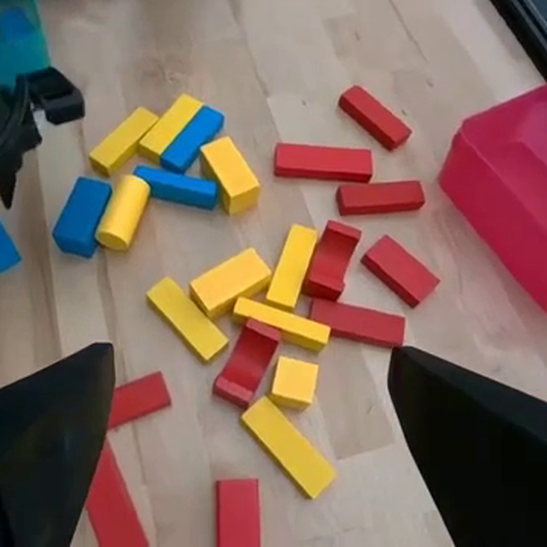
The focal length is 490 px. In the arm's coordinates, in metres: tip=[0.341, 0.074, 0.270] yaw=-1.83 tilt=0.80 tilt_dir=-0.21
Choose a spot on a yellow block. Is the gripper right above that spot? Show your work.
Yellow block: at (309, 470)
Spot straight below the gripper: (243, 462)
Offset right in the picture ≈ 0.047 m
Offset up in the picture ≈ -0.006 m
Picture right, in the arm's axes = (cos(yaw), sin(yaw)) = (cos(-1.83), sin(-1.83)) = (-0.256, -0.967)
Picture up, in the arm's axes = (-sin(yaw), cos(yaw)) = (0.967, -0.256)
Move = offset right · picture right + offset up · picture up = 0.047 · (-0.256, -0.967) + (-0.006) · (0.967, -0.256) = (-0.018, -0.044) m
Target = tip + move = (0.341, 0.074) + (-0.018, -0.044) = (0.323, 0.030) m
Length of the move = √((-0.018)² + (-0.044)²) = 0.048 m
Lined up (within 0.02 m)? 0.048 ≥ 0.02, so no
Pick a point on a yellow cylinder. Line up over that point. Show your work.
Yellow cylinder: at (129, 196)
Spot straight below the gripper: (243, 462)
Offset right in the picture ≈ -0.092 m
Offset up in the picture ≈ 0.214 m
Picture right, in the arm's axes = (cos(yaw), sin(yaw)) = (cos(-1.83), sin(-1.83)) = (-0.256, -0.967)
Picture up, in the arm's axes = (-sin(yaw), cos(yaw)) = (0.967, -0.256)
Move = offset right · picture right + offset up · picture up = -0.092 · (-0.256, -0.967) + 0.214 · (0.967, -0.256) = (0.230, 0.034) m
Target = tip + move = (0.341, 0.074) + (0.230, 0.034) = (0.571, 0.108) m
Length of the move = √(0.230² + 0.034²) = 0.232 m
Lined up already (within 0.02 m)? 0.232 ≥ 0.02, so no
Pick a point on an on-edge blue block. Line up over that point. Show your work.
On-edge blue block: at (204, 126)
Spot straight below the gripper: (243, 462)
Offset right in the picture ≈ -0.030 m
Offset up in the picture ≈ 0.303 m
Picture right, in the arm's axes = (cos(yaw), sin(yaw)) = (cos(-1.83), sin(-1.83)) = (-0.256, -0.967)
Picture up, in the arm's axes = (-sin(yaw), cos(yaw)) = (0.967, -0.256)
Move = offset right · picture right + offset up · picture up = -0.030 · (-0.256, -0.967) + 0.303 · (0.967, -0.256) = (0.301, -0.049) m
Target = tip + move = (0.341, 0.074) + (0.301, -0.049) = (0.642, 0.025) m
Length of the move = √(0.301² + (-0.049)²) = 0.305 m
Lined up already (within 0.02 m)? 0.305 ≥ 0.02, so no
